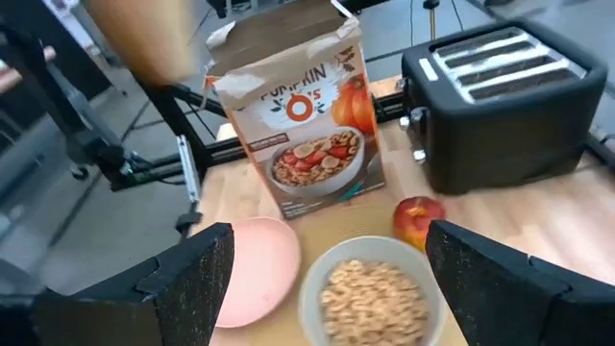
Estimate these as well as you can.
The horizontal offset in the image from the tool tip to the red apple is 138 millimeters to the right.
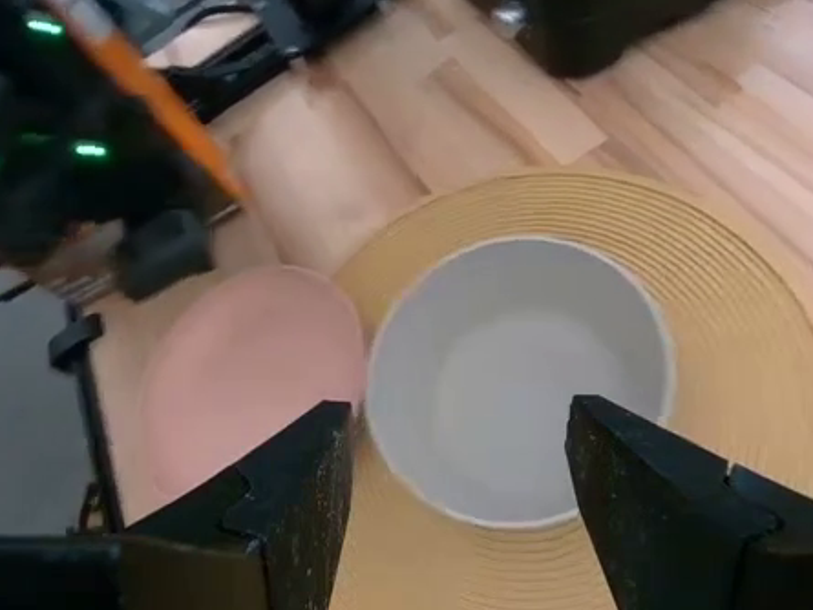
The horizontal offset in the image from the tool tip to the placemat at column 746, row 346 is 190 millimeters to the right.
